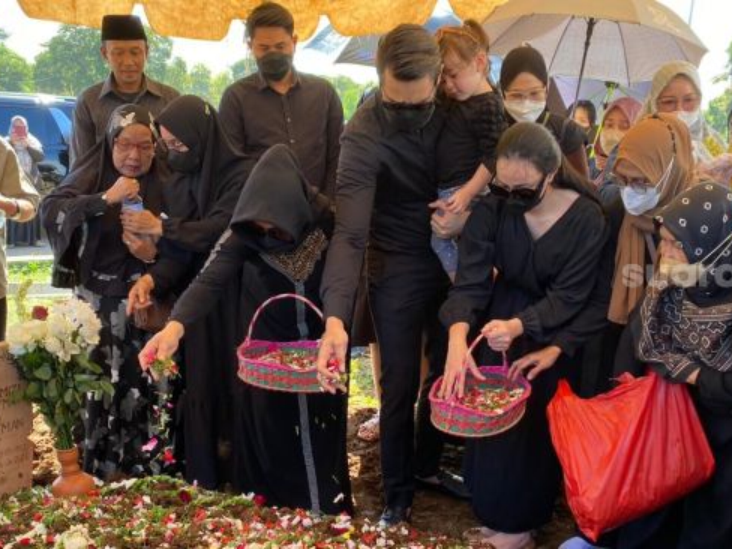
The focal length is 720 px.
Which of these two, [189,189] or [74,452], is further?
[189,189]

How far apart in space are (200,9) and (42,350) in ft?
7.62

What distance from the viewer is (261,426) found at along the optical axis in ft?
9.40

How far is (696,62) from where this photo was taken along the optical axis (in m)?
4.00

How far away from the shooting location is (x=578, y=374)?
108 inches

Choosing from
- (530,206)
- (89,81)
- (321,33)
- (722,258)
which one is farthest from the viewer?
(89,81)

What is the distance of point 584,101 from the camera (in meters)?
7.01

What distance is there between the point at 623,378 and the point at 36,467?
2717 millimetres

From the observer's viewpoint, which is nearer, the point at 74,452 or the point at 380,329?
the point at 74,452

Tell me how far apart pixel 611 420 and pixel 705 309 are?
444 mm

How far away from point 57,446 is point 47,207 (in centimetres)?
105

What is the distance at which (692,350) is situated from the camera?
2.22 m

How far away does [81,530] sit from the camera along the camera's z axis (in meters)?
1.84

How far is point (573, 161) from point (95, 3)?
2.60 metres

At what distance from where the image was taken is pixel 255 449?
9.61 feet

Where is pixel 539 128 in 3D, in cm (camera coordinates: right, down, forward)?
(58, -49, 240)

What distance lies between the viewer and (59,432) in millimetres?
2302

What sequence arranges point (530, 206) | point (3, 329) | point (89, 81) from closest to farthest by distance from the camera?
point (530, 206), point (3, 329), point (89, 81)

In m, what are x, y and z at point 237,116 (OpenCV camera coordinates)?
(-0.59, -0.73, 3.31)

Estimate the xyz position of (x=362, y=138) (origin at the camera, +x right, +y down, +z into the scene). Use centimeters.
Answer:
(-1, -51, 270)

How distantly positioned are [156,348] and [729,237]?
1755 mm

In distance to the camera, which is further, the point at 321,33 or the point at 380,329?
the point at 321,33

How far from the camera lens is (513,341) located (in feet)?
8.75
